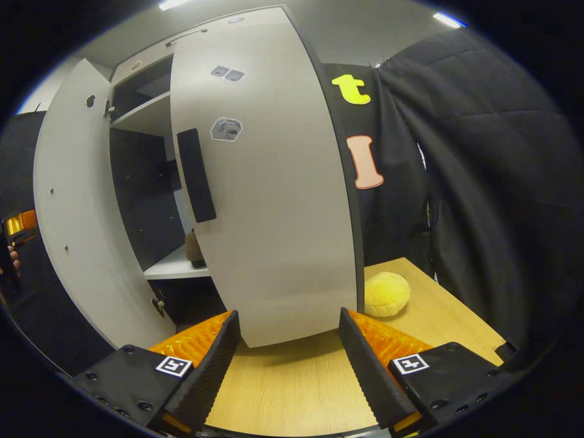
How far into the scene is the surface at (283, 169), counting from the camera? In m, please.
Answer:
approx. 0.289 metres
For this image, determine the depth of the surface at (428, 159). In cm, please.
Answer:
approx. 82.4 centimetres
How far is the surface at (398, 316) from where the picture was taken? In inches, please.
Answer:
approx. 19.9 inches
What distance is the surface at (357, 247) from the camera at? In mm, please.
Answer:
approx. 350 millimetres
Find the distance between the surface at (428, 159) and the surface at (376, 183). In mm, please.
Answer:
approx. 322 millimetres
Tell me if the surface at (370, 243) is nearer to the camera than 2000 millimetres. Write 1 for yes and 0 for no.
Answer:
1
